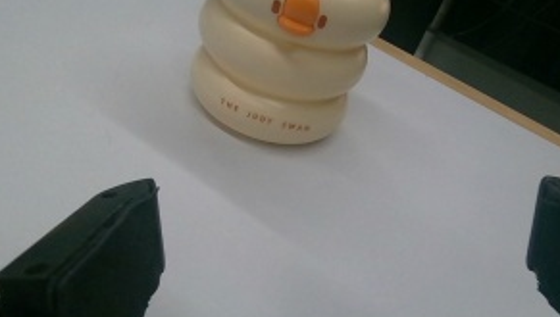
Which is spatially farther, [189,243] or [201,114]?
[201,114]

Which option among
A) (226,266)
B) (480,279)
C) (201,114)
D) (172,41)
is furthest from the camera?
(172,41)

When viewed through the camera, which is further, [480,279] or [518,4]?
[518,4]

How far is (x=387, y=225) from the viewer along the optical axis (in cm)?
23.2

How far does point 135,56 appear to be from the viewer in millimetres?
291

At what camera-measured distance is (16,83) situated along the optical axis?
23.4cm

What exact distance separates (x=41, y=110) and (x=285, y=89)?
127 mm

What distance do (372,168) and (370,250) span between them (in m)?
0.072

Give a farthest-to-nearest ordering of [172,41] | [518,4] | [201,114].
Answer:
[518,4] → [172,41] → [201,114]

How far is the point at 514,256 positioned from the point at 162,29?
29.8 centimetres

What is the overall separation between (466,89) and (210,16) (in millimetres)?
376

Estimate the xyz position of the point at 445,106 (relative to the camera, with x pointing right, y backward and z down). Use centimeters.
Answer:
(15.6, -38.5, -4.9)

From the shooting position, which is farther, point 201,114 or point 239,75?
point 201,114

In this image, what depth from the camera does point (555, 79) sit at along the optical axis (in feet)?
5.055

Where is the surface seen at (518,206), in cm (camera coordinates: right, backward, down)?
(17.2, -28.8, 3.5)

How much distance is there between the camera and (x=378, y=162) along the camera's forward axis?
0.910 ft

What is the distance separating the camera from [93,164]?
0.206m

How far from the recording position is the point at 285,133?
24.2cm

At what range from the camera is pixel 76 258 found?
65 mm

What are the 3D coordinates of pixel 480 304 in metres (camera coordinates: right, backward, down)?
(0.103, -0.206, 0.075)

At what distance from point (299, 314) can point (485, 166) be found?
22.0cm

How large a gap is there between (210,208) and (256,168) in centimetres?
4.3

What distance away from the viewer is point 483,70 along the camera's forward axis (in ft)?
5.431
